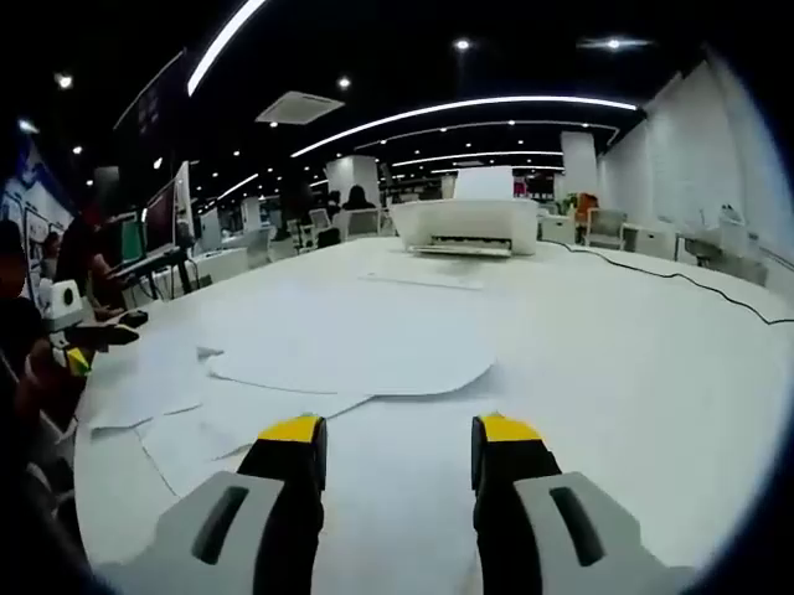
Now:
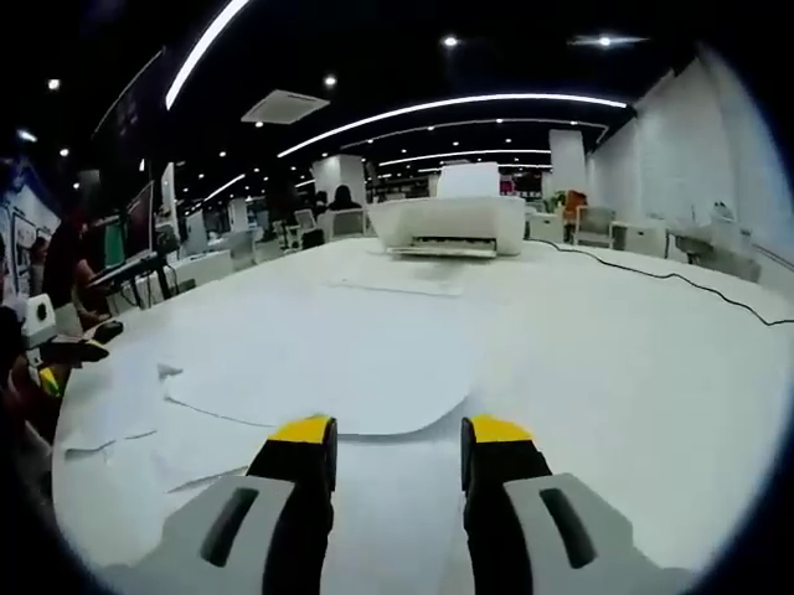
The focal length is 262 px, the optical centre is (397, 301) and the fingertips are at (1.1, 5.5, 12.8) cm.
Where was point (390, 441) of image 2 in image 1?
[411, 404]
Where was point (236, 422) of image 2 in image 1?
[289, 391]
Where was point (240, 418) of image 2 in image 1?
[292, 387]
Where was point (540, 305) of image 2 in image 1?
[552, 298]
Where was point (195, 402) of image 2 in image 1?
[241, 376]
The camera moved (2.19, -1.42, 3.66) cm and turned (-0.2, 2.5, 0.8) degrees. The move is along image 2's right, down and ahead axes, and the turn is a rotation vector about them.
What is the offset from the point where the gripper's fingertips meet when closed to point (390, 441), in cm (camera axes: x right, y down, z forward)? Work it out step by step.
In image 1: (411, 404)
Lens distortion: too large to triangulate
Depth by eye ≈ 14.3 cm
Right of the camera ≈ -0.5 cm
Down from the camera ≈ 8.6 cm
Offset = (right, down, depth) − fingertips = (-0.5, 8.6, 14.3) − (1.1, 5.5, 12.8) = (-1.6, 3.1, 1.5) cm
Between the fingers? no
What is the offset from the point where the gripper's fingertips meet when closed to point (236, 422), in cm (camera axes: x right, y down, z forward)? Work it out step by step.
In image 1: (289, 391)
Lens distortion: too large to triangulate
Depth by eye ≈ 15.5 cm
Right of the camera ≈ -12.2 cm
Down from the camera ≈ 9.2 cm
Offset = (right, down, depth) − fingertips = (-12.2, 9.2, 15.5) − (1.1, 5.5, 12.8) = (-13.3, 3.7, 2.7) cm
Between the fingers? no
